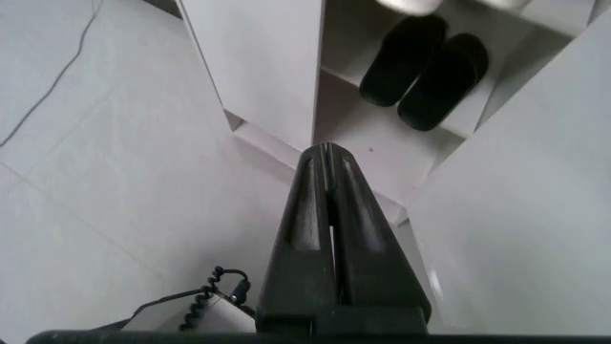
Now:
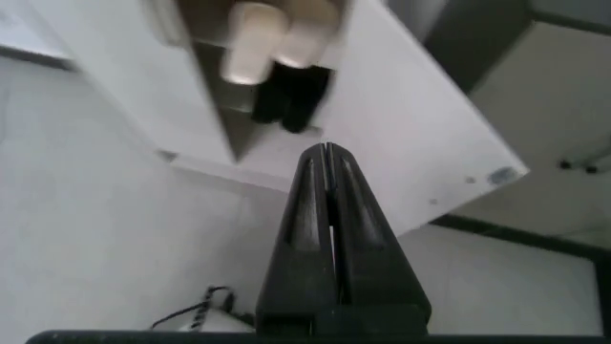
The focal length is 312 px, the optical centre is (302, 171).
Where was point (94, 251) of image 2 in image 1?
[127, 204]
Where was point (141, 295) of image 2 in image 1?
[160, 271]
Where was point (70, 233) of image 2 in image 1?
[110, 177]
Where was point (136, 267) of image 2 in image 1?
[164, 236]
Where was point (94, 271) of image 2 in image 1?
[120, 226]
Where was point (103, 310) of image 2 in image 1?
[116, 273]
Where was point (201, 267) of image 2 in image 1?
[235, 260]
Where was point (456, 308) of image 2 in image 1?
out of view
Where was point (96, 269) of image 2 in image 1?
[123, 225]
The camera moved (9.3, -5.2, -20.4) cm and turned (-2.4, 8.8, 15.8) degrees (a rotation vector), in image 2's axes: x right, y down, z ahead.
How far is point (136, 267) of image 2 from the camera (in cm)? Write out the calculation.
In image 1: (164, 236)
Lens distortion: small
Without the rotation = (164, 236) rotated by (2.4, -8.8, -15.8) degrees = (128, 271)
Parallax in x = 128 - 136 = -8 px, too small to triangulate
Estimated depth: about 102.1 cm
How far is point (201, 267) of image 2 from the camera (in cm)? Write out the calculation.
In image 1: (235, 260)
Lens distortion: small
Without the rotation = (235, 260) rotated by (2.4, -8.8, -15.8) degrees = (211, 271)
Parallax in x = 211 - 201 = 10 px
Pixels from centre = 211 - 302 = -91 px
Depth = (focal length * move right - pixels from centre * move ahead) / parallax = (312 * 9.3 - (-91) * (-20.4)) / 10 = (2901.6 - 1856.4) / 10 = 1045.2 / 10 = 104.5 cm
